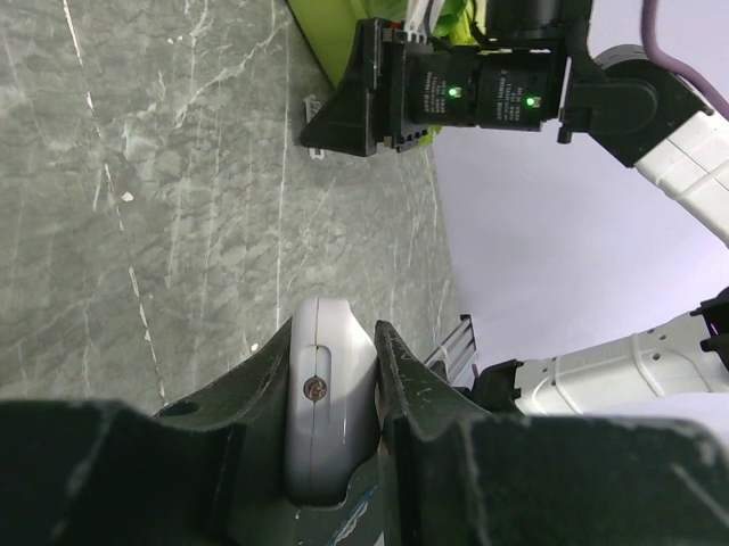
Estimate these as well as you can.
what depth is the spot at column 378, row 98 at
0.356 metres

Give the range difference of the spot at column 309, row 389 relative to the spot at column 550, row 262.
-0.652 metres

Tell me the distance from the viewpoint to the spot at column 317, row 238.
0.436 metres

